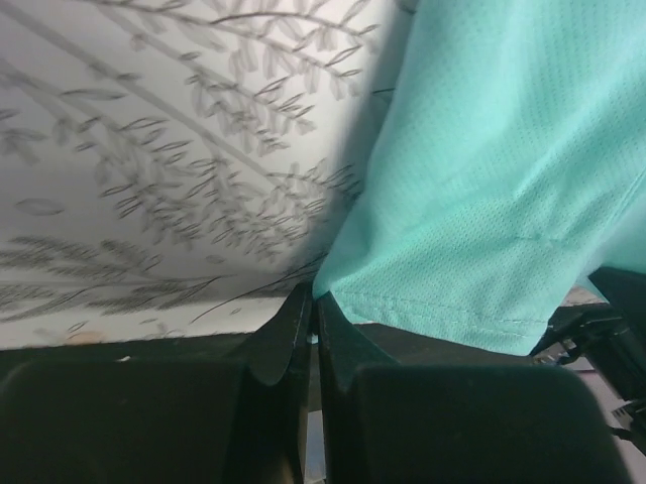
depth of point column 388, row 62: 88 mm
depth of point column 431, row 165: 103 mm
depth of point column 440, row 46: 81 mm
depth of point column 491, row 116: 99 mm
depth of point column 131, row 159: 86 mm
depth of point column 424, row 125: 93 mm
